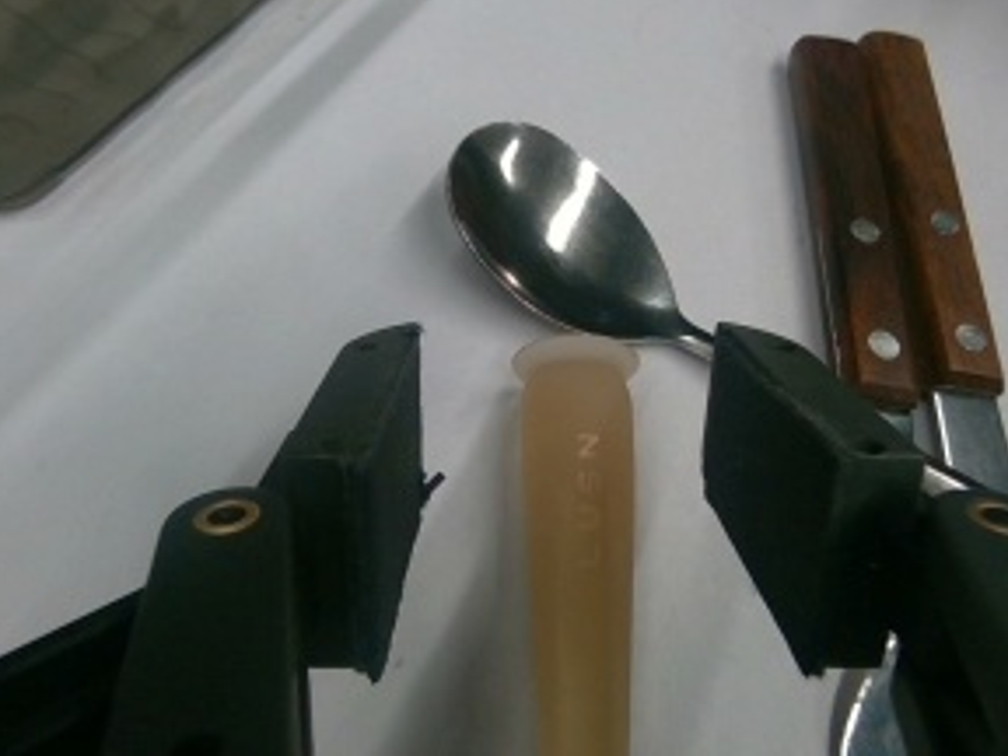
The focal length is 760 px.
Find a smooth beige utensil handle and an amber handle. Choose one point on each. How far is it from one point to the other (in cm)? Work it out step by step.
Smooth beige utensil handle: pixel (575, 369), depth ≈ 12.1 cm
Amber handle: pixel (964, 365), depth ≈ 13.8 cm
Difference across the image ≈ 7.3 cm
Depth difference = 13.8 - 12.1 = 1.7 cm
Straight-line distance = √(difference across the image² + depth difference²) = √(7.3² + 1.7²) = 7.5 cm
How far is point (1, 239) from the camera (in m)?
0.140
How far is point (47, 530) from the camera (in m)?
0.115
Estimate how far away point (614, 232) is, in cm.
14.3
